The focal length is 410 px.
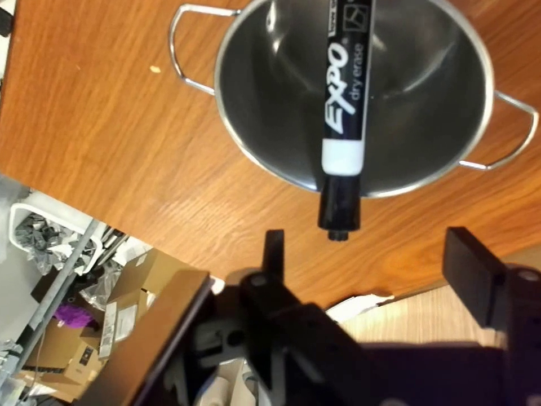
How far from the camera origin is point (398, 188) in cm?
17.1

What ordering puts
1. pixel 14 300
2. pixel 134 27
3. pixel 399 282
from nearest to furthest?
pixel 134 27 → pixel 399 282 → pixel 14 300

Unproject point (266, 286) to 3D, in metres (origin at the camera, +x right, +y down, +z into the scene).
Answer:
(-0.001, 0.023, 0.117)

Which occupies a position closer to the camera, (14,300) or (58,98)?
(58,98)

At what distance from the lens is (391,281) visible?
1.157 ft

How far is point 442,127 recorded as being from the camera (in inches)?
6.43

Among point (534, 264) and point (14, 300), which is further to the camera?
point (14, 300)

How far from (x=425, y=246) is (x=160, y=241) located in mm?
233

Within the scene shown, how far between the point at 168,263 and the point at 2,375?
24.45 inches

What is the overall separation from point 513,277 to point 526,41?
0.398 feet

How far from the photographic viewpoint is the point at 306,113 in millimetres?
213

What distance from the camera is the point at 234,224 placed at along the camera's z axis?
340 millimetres

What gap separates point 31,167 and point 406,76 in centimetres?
29.4

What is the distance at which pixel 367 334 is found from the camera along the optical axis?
0.379 meters

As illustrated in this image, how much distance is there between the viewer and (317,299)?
40.8cm

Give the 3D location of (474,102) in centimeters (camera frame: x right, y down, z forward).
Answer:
(7.1, -3.5, 13.9)

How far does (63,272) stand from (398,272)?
136.9cm

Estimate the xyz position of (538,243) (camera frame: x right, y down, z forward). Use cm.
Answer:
(18.5, 2.8, 27.3)

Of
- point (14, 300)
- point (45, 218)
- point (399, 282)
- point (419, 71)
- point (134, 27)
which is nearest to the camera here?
point (419, 71)

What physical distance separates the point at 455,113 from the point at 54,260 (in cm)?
175.1

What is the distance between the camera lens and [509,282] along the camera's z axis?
113 mm

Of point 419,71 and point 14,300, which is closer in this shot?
point 419,71

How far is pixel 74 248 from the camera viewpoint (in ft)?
5.032
